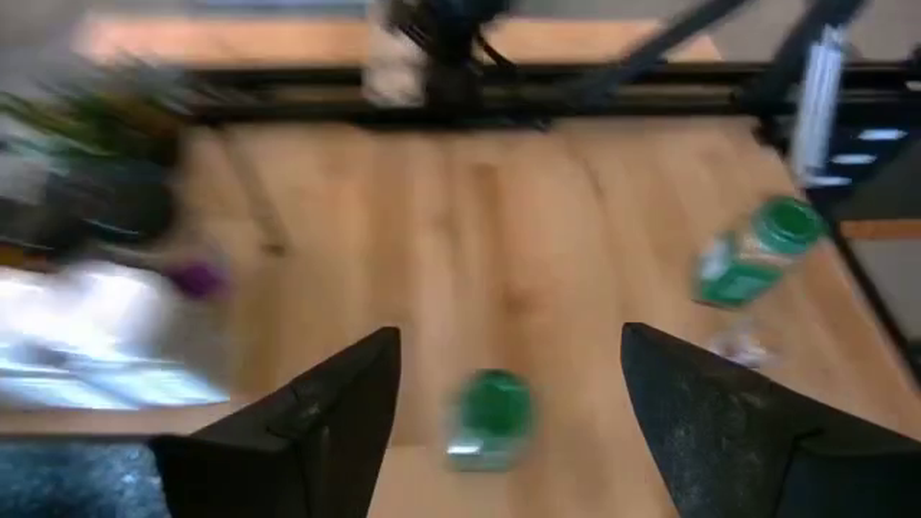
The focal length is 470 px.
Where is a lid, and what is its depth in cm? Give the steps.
Location: (787, 222)
Edge pixels: (765, 203), (809, 248)
Span in the image = √((809 - 765)² + (248 - 203)²) = 63 px
Actual span ≈ 4.2 cm
Distance from the camera = focal length × actual span / span in the image = 470 × 4.2 / 63 = 31.3 cm
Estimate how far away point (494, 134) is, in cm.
49.2
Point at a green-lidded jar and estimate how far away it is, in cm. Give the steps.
Location: (746, 259)
Edge pixels: (697, 297), (813, 210)
Span in the image = √((813 - 697)² + (297 - 210)²) = 145 px
Actual span ≈ 11.4 cm
Distance from the camera = focal length × actual span / span in the image = 470 × 11.4 / 145 = 37.0 cm
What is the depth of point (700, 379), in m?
0.07
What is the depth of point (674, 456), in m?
0.08
